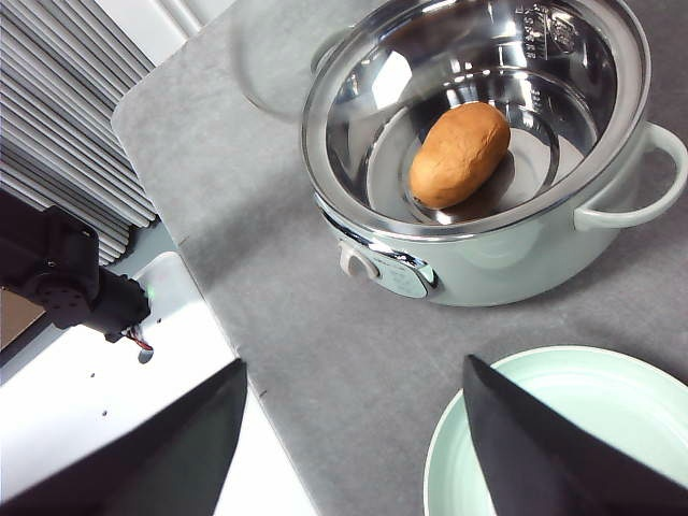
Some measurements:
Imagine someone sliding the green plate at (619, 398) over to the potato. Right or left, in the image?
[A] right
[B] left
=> B
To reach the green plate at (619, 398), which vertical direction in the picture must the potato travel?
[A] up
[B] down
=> B
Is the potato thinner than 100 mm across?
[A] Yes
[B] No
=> A
